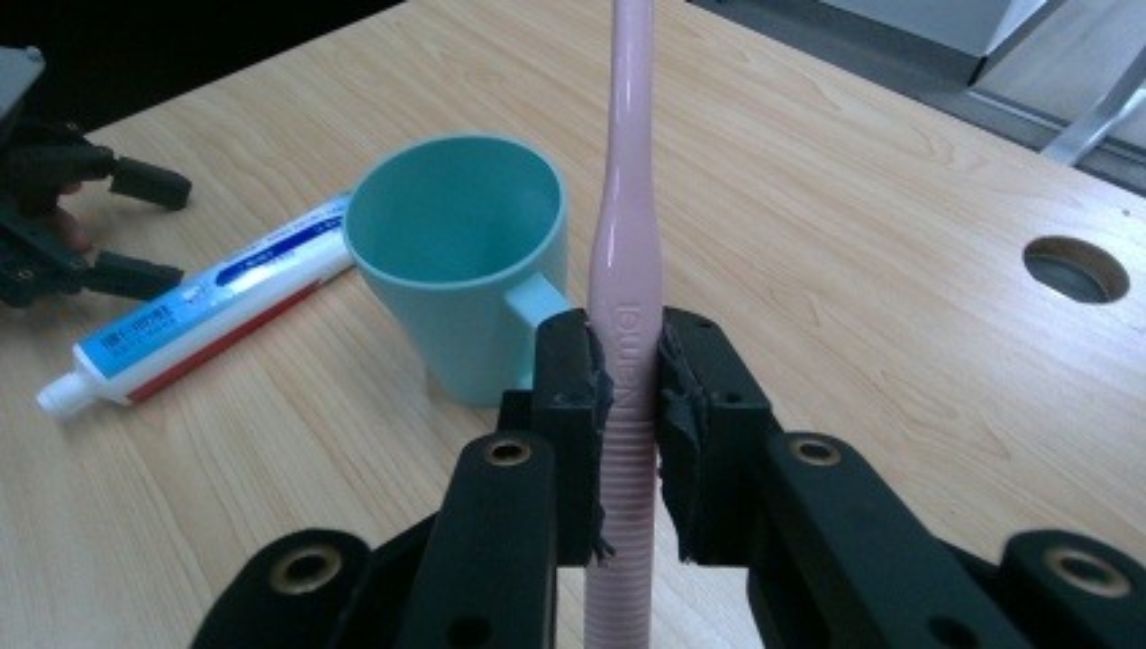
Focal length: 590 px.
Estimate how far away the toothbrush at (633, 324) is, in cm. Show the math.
Real size ≈ 1.1 cm
Endpoints: (590, 324), (660, 324)
Apparent size = 660 − 590 = 70 px
Distance from the camera = focal length × real size / apparent size = 590 × 1.1 / 70 = 9.3 cm
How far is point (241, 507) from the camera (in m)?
0.263
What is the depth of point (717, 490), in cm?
7.7
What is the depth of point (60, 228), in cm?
35.6
